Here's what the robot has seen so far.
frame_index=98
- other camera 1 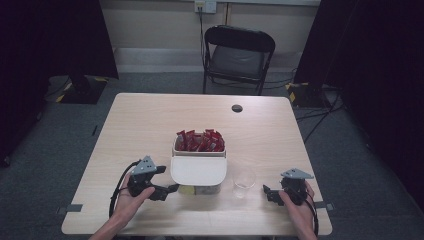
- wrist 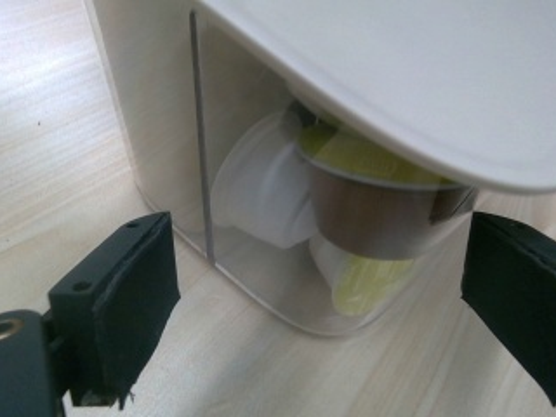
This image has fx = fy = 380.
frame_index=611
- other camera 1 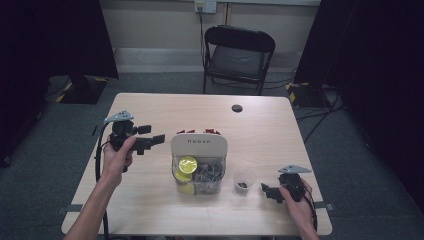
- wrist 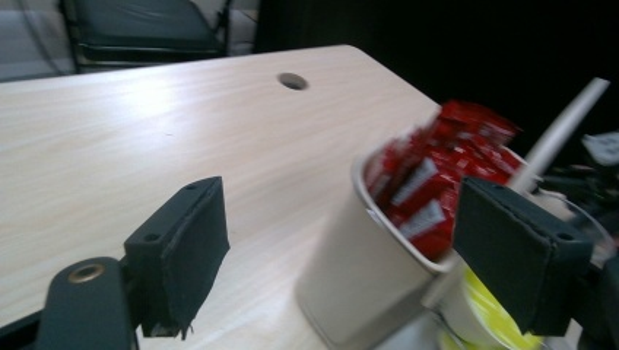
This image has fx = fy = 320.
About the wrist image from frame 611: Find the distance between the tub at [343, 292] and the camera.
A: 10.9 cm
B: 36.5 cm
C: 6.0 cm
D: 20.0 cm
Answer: D
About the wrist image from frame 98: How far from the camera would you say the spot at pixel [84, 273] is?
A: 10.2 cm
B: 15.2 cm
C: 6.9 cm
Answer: C
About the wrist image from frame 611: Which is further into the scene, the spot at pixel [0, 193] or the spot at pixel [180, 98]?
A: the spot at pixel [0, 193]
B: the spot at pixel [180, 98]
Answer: B
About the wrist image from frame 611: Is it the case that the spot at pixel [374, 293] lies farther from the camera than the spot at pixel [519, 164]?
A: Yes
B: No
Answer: B
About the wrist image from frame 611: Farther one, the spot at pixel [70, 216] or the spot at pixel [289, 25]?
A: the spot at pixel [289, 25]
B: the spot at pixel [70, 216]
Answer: A
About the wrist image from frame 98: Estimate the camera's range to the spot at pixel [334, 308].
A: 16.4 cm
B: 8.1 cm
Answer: A
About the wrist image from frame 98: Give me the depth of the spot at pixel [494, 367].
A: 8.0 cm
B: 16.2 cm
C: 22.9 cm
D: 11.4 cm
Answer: B
